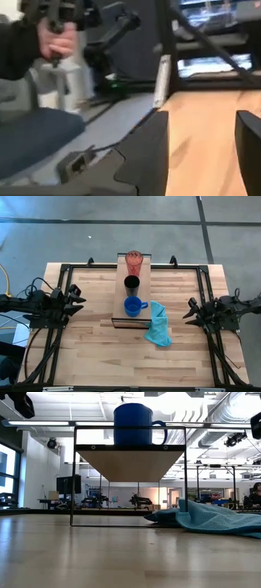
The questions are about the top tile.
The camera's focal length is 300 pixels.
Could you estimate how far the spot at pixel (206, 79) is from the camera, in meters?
approx. 0.86 meters

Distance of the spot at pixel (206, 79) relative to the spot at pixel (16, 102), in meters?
approx. 1.36 meters

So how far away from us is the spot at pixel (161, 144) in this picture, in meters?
approx. 0.08 meters

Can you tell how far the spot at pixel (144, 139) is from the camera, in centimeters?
approx. 8 centimeters

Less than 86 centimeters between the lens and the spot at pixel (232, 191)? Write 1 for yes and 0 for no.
1

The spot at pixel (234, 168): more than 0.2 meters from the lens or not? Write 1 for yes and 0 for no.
1

